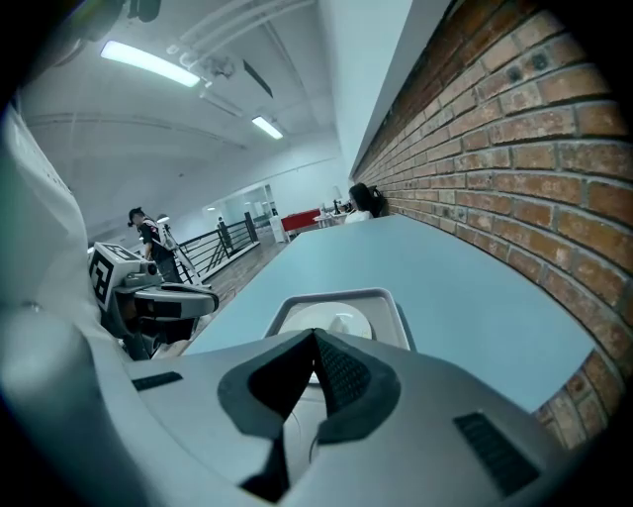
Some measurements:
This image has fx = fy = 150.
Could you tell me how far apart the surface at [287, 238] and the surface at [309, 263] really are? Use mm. 4309
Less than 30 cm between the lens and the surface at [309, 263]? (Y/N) N.
